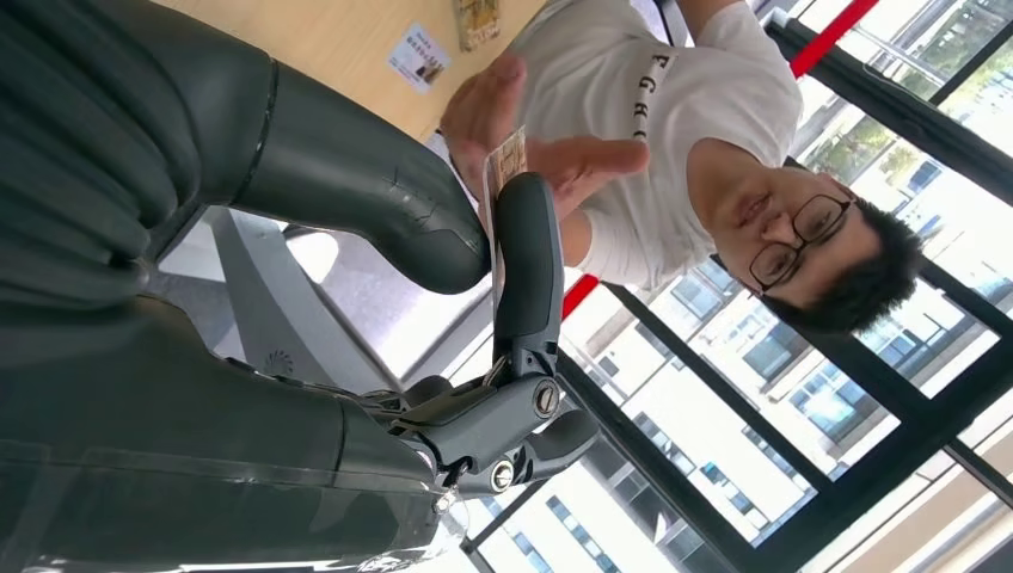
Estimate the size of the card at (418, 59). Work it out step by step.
Real size ≈ 5.4 cm
Edges: (402, 77), (435, 42)
Size in the image = √((435 − 402)² + (77 − 42)²) = 48 px
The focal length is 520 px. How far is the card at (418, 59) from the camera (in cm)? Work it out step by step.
Depth = focal length × real size ÷ size in the image = 520 × 5.4 ÷ 48 = 58.5 cm
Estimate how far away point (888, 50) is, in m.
3.396
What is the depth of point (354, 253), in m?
2.134
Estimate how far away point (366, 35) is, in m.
0.512
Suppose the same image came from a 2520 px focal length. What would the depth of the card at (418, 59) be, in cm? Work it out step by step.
Depth = focal length × real size ÷ size in the image = 2520 × 5.4 ÷ 48 = 283.5 cm
